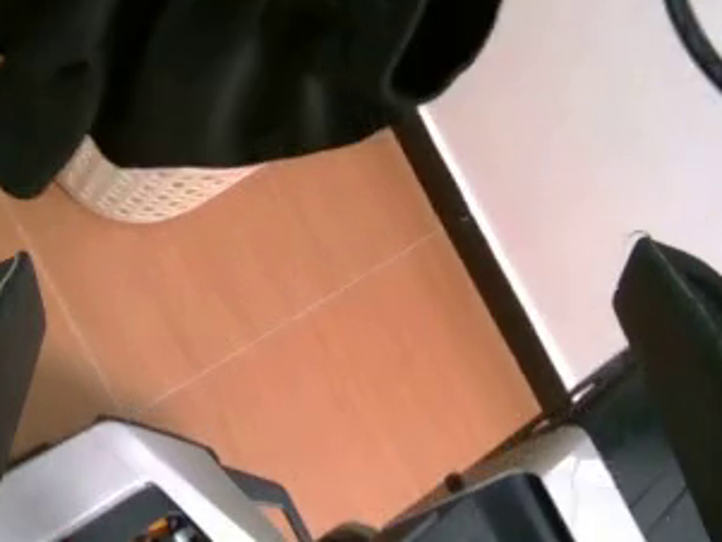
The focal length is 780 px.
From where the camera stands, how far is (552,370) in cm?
169.0

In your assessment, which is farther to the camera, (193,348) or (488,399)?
(488,399)

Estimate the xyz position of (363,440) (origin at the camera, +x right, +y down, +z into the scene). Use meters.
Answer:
(0.001, 0.315, 1.461)

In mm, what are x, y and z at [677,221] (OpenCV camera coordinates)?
(527, -81, 1394)

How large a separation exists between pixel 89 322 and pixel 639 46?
3.231 feet

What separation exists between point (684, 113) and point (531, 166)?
0.306m

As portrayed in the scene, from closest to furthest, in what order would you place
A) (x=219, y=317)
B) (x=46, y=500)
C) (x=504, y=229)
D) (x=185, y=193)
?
(x=46, y=500)
(x=185, y=193)
(x=219, y=317)
(x=504, y=229)

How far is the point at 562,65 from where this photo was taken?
1419 millimetres

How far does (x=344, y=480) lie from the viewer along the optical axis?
1.412 metres

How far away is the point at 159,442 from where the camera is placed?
3.256 feet

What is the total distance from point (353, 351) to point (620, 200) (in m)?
0.547

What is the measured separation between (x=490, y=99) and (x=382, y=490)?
76.4 centimetres

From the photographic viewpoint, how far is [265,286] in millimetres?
1448

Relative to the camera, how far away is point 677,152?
1.345 meters

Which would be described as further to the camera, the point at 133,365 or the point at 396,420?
the point at 396,420

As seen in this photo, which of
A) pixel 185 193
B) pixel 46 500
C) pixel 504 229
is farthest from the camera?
pixel 504 229

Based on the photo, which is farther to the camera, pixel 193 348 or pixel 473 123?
pixel 473 123

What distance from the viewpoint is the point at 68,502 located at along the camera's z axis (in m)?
0.915

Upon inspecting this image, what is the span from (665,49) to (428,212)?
0.588 meters

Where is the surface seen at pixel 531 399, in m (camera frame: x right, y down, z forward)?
(0.359, 0.277, 1.727)

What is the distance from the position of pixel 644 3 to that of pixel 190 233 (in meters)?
0.824

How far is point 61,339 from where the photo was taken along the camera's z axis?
1.206 meters

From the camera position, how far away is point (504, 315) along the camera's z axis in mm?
1716
